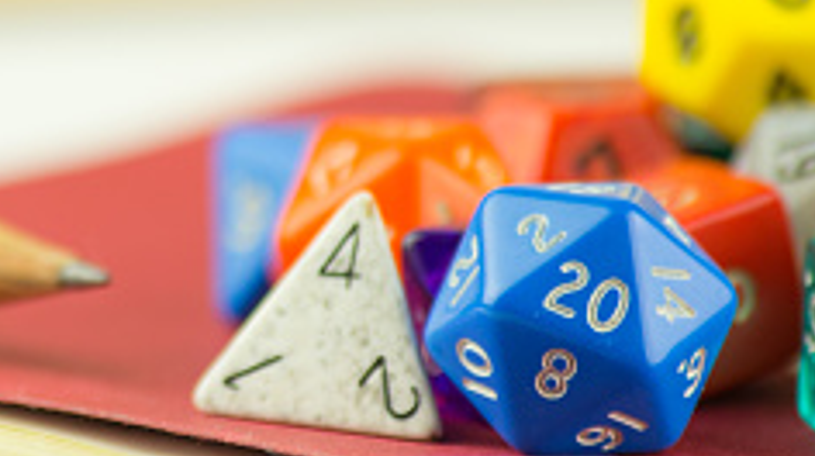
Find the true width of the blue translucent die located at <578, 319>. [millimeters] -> 21
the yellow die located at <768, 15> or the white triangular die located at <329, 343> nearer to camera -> white triangular die
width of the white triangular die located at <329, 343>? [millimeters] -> 17
